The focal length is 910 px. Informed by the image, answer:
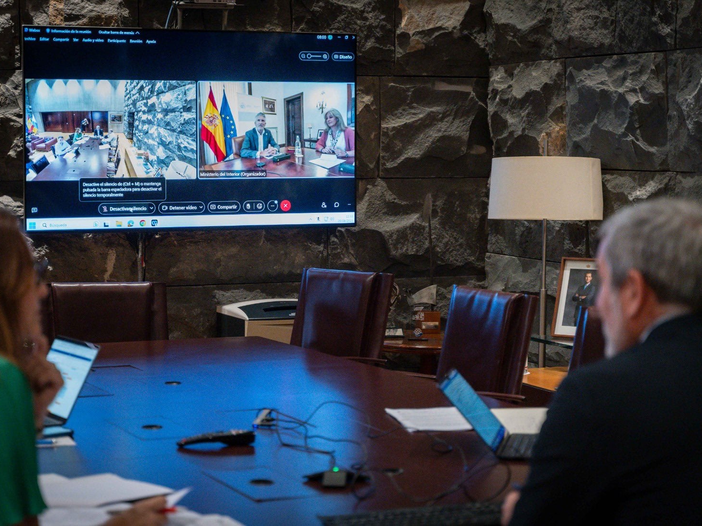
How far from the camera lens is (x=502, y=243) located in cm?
531

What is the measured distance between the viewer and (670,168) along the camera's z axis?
4.01m

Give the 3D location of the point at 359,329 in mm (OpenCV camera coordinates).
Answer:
(36, 281, 3846)

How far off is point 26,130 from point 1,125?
7.8 inches

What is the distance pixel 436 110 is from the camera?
5272 mm

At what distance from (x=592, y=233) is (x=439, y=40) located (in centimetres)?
151

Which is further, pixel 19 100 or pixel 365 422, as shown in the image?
pixel 19 100

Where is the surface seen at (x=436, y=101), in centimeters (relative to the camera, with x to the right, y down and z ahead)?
(49, -94, 528)

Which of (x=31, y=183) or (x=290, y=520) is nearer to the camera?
(x=290, y=520)

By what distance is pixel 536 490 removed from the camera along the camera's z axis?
133 cm

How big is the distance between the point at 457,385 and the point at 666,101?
2.45 m

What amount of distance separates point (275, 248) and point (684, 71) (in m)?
2.33

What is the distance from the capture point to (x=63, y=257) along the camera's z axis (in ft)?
15.6

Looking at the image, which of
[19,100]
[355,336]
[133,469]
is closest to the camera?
[133,469]

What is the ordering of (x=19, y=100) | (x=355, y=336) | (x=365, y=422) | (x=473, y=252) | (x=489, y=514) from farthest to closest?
(x=473, y=252) → (x=19, y=100) → (x=355, y=336) → (x=365, y=422) → (x=489, y=514)

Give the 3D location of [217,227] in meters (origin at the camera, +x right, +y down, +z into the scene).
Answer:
(-0.71, -0.19, 4.85)

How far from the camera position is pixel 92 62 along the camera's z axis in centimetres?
457

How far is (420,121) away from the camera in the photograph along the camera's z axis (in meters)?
5.24

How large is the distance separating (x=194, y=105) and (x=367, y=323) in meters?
1.67

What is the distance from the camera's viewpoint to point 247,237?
16.6 ft

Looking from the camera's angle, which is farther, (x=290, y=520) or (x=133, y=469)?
(x=133, y=469)

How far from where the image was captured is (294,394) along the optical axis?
265cm

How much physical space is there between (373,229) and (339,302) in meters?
1.35
